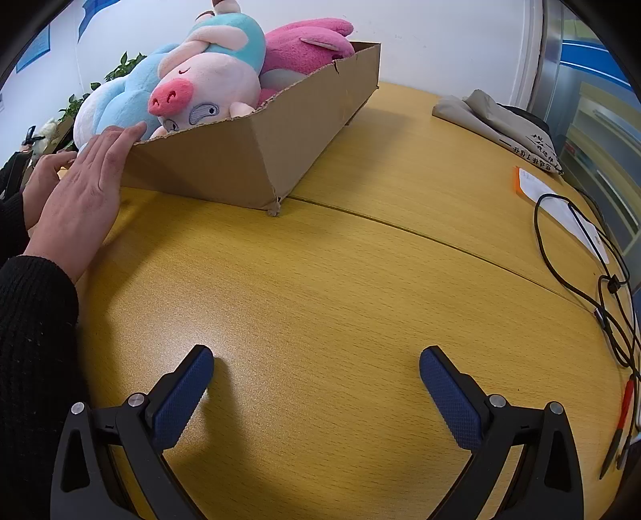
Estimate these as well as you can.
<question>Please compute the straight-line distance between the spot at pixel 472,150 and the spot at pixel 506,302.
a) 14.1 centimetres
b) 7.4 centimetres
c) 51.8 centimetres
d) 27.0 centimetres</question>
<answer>d</answer>
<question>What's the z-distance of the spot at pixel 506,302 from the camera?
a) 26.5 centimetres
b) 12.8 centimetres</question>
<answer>b</answer>
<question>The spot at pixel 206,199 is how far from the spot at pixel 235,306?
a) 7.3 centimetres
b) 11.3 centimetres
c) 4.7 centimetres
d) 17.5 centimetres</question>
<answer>b</answer>
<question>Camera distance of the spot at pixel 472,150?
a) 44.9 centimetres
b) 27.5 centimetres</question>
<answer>b</answer>
